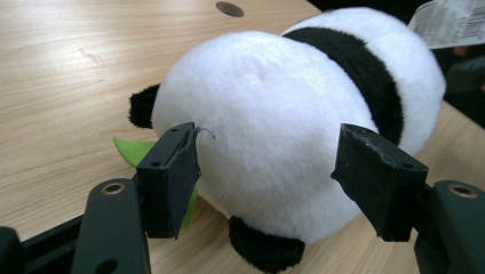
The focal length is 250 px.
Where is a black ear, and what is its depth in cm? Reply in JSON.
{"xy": [271, 252], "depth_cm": 13.3}
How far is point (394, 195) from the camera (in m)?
0.069
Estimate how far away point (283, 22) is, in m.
0.447
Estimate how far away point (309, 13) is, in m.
0.523
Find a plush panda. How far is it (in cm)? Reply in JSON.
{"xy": [268, 88], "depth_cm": 13.4}
